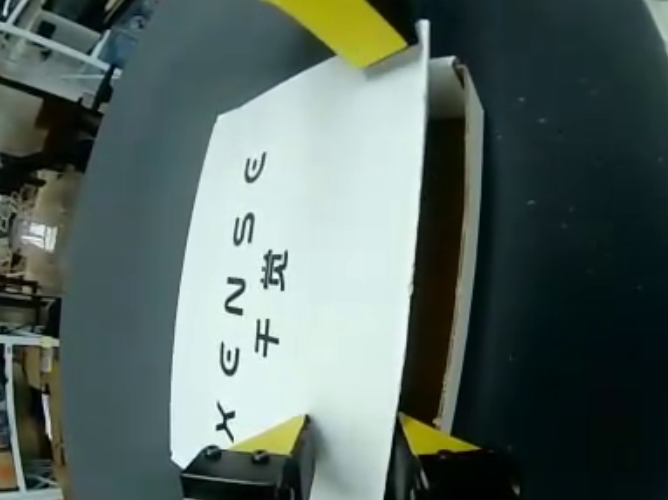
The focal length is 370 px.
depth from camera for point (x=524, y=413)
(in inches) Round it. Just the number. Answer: 5
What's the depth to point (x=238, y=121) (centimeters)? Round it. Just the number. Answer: 19
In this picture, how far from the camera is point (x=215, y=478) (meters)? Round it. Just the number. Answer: 0.07
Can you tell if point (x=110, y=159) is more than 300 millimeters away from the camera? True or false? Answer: True
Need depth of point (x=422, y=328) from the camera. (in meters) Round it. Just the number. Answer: 0.13
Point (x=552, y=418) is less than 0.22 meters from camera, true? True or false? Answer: True
